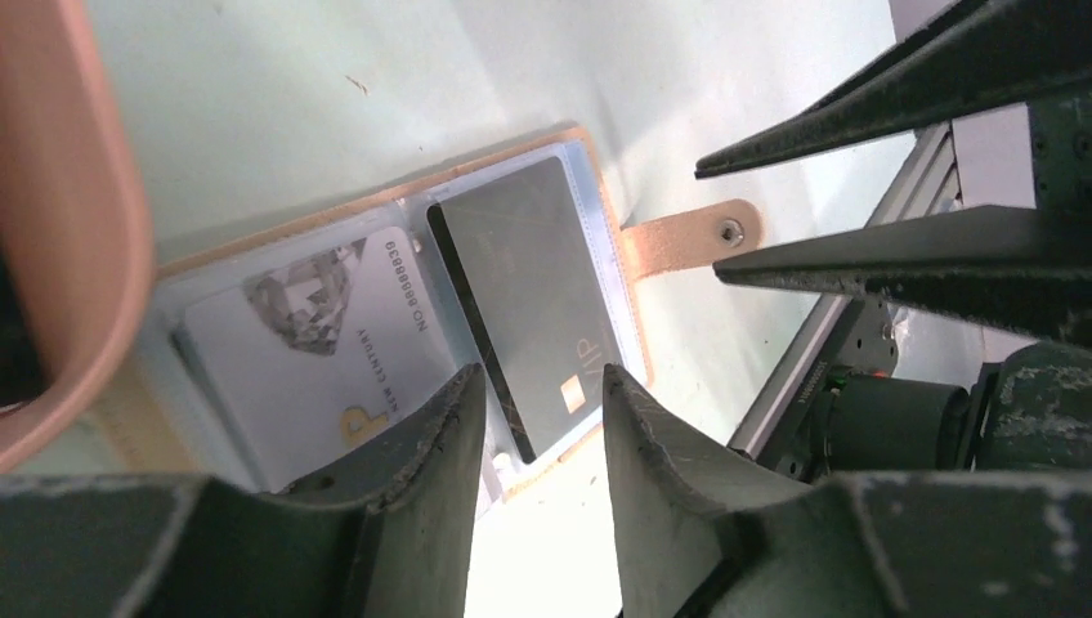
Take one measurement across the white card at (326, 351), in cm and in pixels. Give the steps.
Physical size ≈ 5.5 cm
Edge pixels: (221, 404), (429, 301)
Apparent size = √((429 − 221)² + (404 − 301)²) = 232 px
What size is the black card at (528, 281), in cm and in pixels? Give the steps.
Physical size ≈ 8.6 cm
Edge pixels: (490, 182), (583, 419)
Apparent size = √((583 − 490)² + (419 − 182)²) = 255 px
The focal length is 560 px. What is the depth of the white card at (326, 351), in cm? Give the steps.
Distance = focal length × physical size ÷ apparent size = 560 × 5.5 ÷ 232 = 13.3 cm
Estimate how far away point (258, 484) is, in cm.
12.0
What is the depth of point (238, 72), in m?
0.13
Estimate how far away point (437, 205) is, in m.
0.15
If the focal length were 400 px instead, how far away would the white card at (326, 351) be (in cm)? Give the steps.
Distance = focal length × physical size ÷ apparent size = 400 × 5.5 ÷ 232 = 9.5 cm
